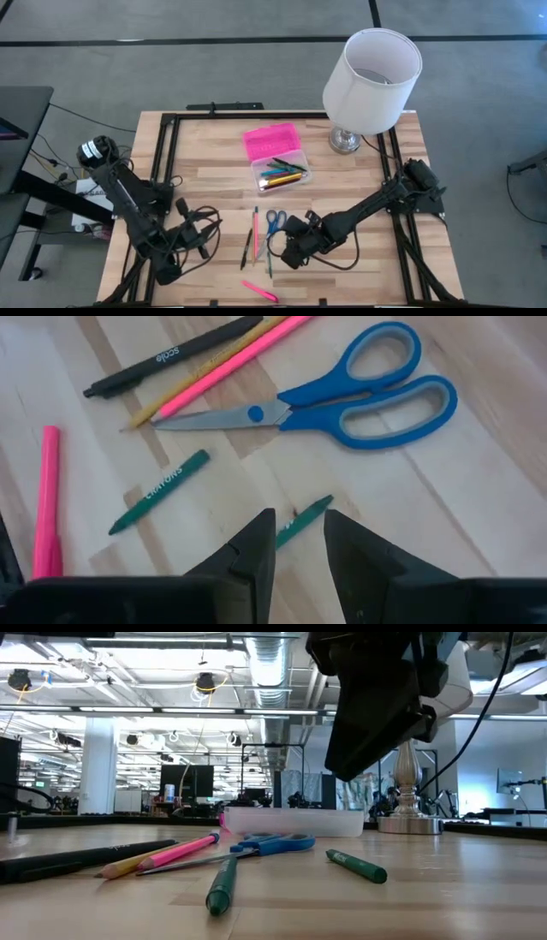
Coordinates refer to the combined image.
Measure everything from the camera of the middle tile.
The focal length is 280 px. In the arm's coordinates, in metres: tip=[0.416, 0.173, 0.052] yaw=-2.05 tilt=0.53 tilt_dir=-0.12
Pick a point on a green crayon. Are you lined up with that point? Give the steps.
Green crayon: at (301, 522)
Going straight down, the gripper lands at: (311, 515)
Error right in the image: about -0.006 m
Error up in the image: about -0.003 m
Image right, in the arm's axes = (cos(yaw), sin(yaw)) = (cos(-2.05), sin(-2.05)) = (-0.461, -0.887)
Image up, in the arm's axes = (-sin(yaw), cos(yaw)) = (0.887, -0.461)
Move = error right * image right + error up * image up = -0.006 * (-0.461, -0.887) + (-0.003) * (0.887, -0.461) = (0.000, 0.007) m
Goal = tip + move = (0.416, 0.173) + (0.000, 0.007) = (0.416, 0.180) m
Distance to move = sqrt(0.000^2 + 0.007^2) = 0.007 m
Lined up (within 0.02 m)? 0.007 < 0.02, so yes
